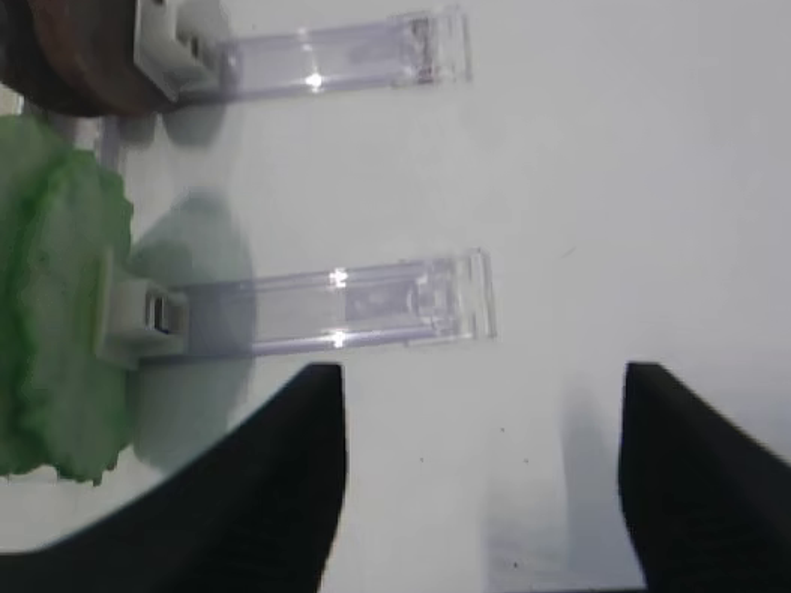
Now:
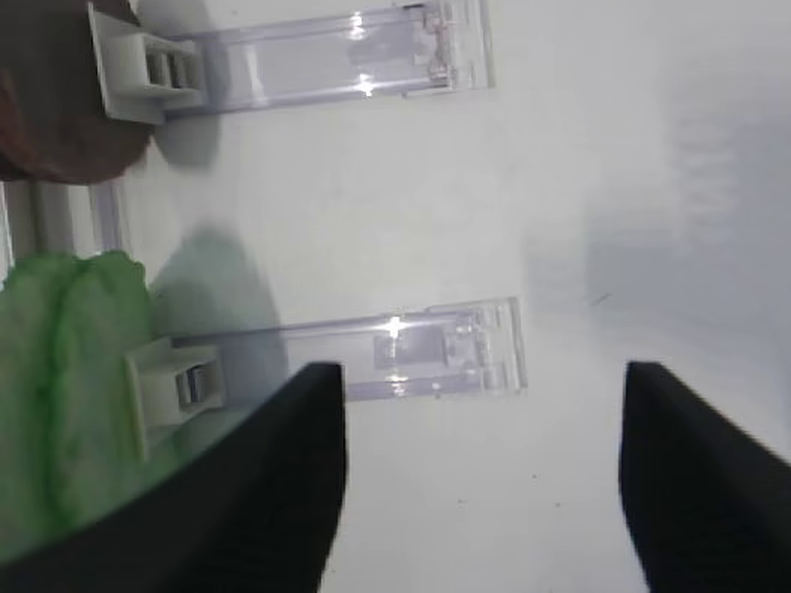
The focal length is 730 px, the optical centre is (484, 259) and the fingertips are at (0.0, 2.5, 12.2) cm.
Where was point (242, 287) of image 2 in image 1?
[222, 245]
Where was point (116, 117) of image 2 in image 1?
[139, 62]
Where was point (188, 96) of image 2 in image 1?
[203, 77]
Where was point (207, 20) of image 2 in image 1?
[230, 32]
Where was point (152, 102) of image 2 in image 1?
[170, 78]
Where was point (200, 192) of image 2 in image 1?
[196, 166]
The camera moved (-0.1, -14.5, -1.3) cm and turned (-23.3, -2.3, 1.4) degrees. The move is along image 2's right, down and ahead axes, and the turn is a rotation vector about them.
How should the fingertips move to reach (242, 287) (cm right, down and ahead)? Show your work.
Same point in image 1: (222, 245)
Lens distortion: small
With the camera's turn undone = (222, 245) rotated by (23.3, 2.3, -1.4) degrees = (228, -63)
Shift in y = -63 − 287 = -350 px
Pixels from centre = -63 − 259 = -322 px
Depth = (focal length × move down − pixels from centre × move ahead) ÷ shift = (730 × (-14.5) − (-322) × (-1.3)) ÷ (-350) = (-10585 − 418.6) ÷ (-350) = -11003.6 ÷ (-350) = 31.4 cm
Right of the camera = (x − centre x) × depth ÷ focal length = (242 − 484) × 31.4 ÷ 730 = -10.4 cm
Down from the camera = (y − centre y) × depth ÷ focal length = (287 − 259) × 31.4 ÷ 730 = 1.2 cm
From the fingertips = (right, down, depth) − fingertips = (-10.4, 1.2, 31.4) − (0.0, 2.5, 12.2) = (-10.4, -1.3, 19.2) cm
Would closing now pinch that exact spot? no
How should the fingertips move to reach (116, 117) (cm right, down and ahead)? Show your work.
Same point in image 1: (139, 62)
Lens distortion: small
With the camera's turn undone = (139, 62) rotated by (23.3, 2.3, -1.4) degrees = (92, -299)
Shift in y = -299 − 117 = -416 px
Pixels from centre = -299 − 259 = -558 px
Depth = (focal length × move down − pixels from centre × move ahead) ÷ shift = (730 × (-14.5) − (-558) × (-1.3)) ÷ (-416) = (-10585 − 725.4) ÷ (-416) = -11310.4 ÷ (-416) = 27.2 cm
Right of the camera = (x − centre x) × depth ÷ focal length = (116 − 484) × 27.2 ÷ 730 = -13.7 cm
Down from the camera = (y − centre y) × depth ÷ focal length = (117 − 259) × 27.2 ÷ 730 = -5.3 cm
From the fingertips = (right, down, depth) − fingertips = (-13.7, -5.3, 27.2) − (0.0, 2.5, 12.2) = (-13.7, -7.8, 15.0) cm
Would closing now pinch that exact spot? no
